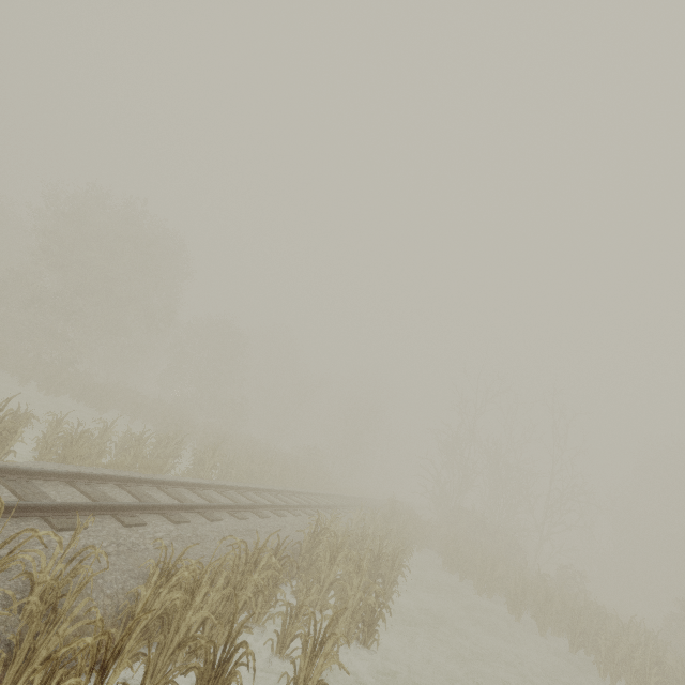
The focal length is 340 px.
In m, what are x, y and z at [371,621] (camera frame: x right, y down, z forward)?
(0.62, 5.89, 7.23)

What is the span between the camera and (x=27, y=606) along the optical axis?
3.45m

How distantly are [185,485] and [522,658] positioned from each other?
11.7 meters

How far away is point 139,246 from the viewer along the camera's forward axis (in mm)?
26891

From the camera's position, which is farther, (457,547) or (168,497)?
(457,547)

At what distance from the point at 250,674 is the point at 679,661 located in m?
15.9

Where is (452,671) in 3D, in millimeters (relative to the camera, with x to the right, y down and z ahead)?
(2660, 7980, 8305)

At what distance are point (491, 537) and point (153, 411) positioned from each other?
2624 centimetres

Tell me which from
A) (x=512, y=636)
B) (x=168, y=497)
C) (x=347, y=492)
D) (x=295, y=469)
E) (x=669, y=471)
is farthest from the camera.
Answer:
(x=669, y=471)

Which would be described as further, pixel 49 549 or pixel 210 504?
pixel 210 504

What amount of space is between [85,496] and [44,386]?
18.1 meters

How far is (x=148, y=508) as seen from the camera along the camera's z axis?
717 cm

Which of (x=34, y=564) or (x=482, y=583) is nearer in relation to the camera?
(x=34, y=564)

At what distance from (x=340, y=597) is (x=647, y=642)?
1257 centimetres

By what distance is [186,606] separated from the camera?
4395mm

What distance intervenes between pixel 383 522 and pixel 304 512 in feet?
16.3

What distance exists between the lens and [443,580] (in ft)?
52.8

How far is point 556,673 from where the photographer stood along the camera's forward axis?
34.6 feet

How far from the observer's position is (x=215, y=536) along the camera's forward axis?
310 inches

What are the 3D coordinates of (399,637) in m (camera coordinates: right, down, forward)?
(1.50, 7.73, 8.98)

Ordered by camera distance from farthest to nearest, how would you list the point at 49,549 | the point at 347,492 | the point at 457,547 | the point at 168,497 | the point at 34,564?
the point at 347,492, the point at 457,547, the point at 168,497, the point at 49,549, the point at 34,564
